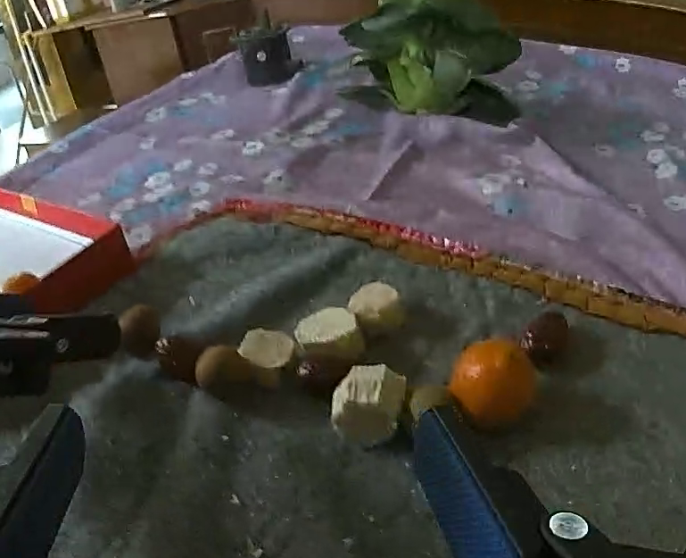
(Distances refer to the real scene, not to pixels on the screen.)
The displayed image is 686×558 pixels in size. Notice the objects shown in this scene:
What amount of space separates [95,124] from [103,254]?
321 millimetres

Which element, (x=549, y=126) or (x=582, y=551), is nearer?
(x=582, y=551)

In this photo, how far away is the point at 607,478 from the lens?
184 millimetres

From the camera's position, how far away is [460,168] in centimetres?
38.0

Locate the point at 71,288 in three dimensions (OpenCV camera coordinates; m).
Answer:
(-0.155, 0.006, 0.289)

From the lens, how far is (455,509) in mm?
95

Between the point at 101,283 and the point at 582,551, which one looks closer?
the point at 582,551

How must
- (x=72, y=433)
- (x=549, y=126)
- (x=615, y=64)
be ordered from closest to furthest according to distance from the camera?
(x=72, y=433) < (x=549, y=126) < (x=615, y=64)

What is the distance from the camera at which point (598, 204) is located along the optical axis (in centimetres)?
30.8

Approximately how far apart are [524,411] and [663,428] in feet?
0.214

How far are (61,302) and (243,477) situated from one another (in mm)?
160

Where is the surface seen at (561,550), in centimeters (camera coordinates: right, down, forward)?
(3.5, 4.0, 7.2)

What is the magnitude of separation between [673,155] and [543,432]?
0.970 ft

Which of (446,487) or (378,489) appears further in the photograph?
(378,489)

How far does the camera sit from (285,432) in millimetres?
219

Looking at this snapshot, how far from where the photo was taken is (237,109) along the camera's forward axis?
1.790 ft

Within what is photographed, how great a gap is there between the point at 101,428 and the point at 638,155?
0.409 meters

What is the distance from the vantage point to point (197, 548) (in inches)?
6.97

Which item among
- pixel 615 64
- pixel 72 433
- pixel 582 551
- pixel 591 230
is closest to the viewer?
pixel 582 551

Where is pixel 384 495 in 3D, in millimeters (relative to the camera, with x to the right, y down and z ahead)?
(18, 79, 193)

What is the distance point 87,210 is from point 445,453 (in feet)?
1.282

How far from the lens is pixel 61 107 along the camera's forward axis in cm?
203.2

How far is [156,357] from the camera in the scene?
0.244m
